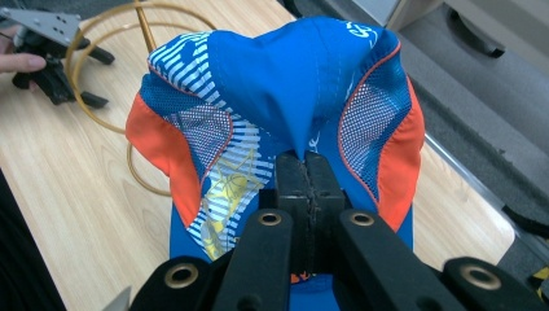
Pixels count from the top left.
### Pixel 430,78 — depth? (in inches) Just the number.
57.2

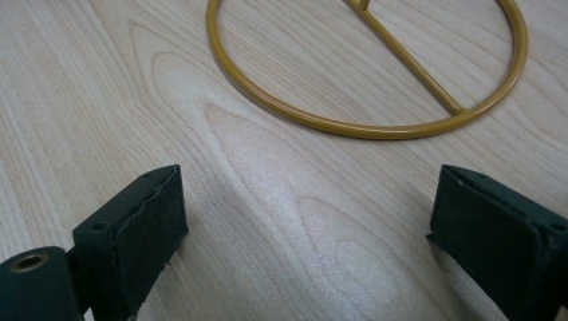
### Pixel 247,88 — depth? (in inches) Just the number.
5.0

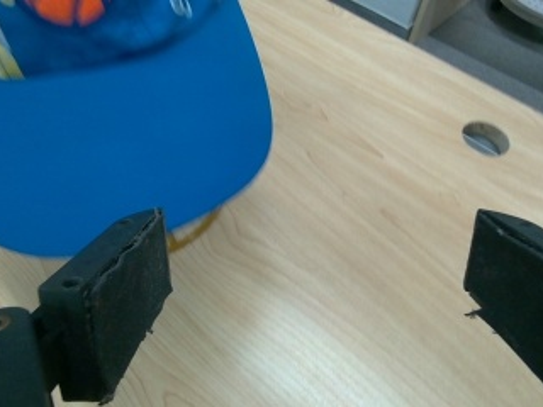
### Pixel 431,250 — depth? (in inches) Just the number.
12.0

